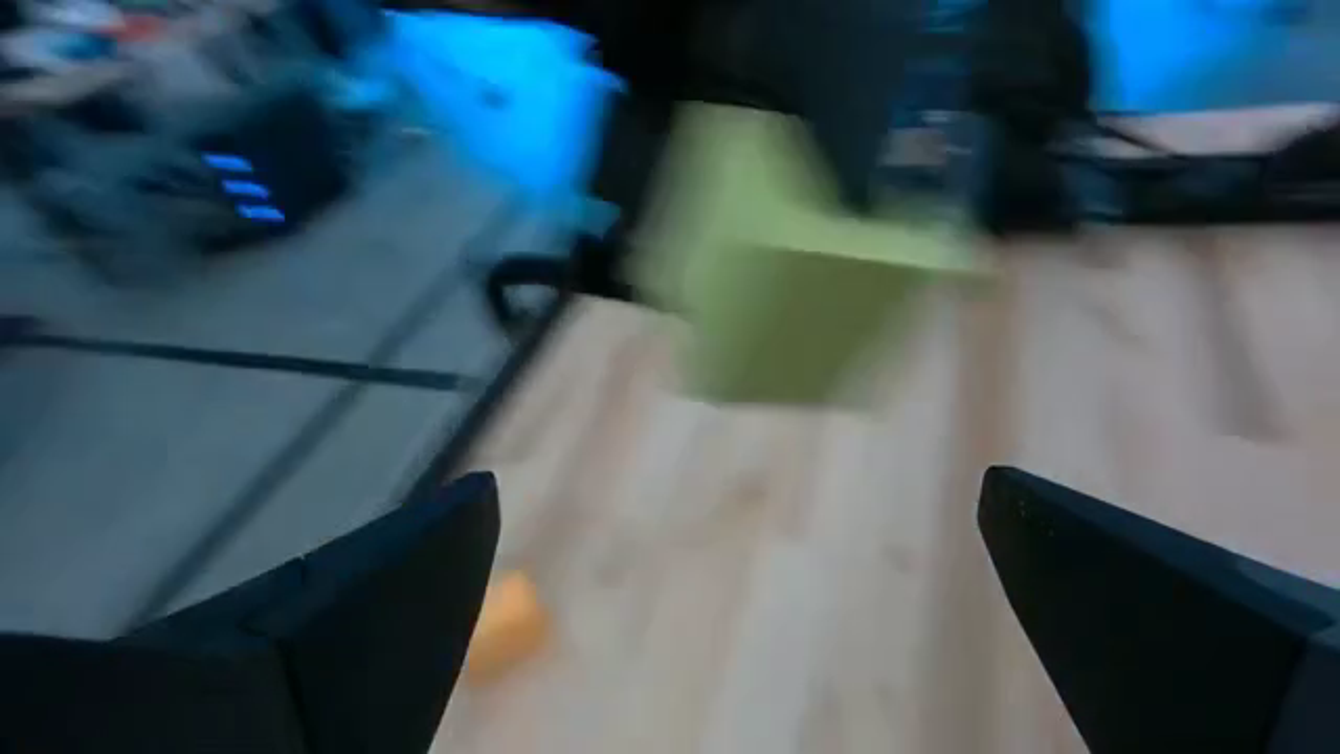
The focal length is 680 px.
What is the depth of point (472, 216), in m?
2.962
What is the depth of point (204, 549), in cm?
179.0
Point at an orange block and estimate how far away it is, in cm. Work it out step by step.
Location: (509, 637)
Edges: (496, 675), (529, 578)
Span in the image = sqrt((529 - 496)**2 + (675 - 578)**2) = 102 px
Physical span ~ 5.4 cm
Depth = focal length * physical span / span in the image = 680 * 5.4 / 102 = 36.0 cm
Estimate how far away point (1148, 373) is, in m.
0.413
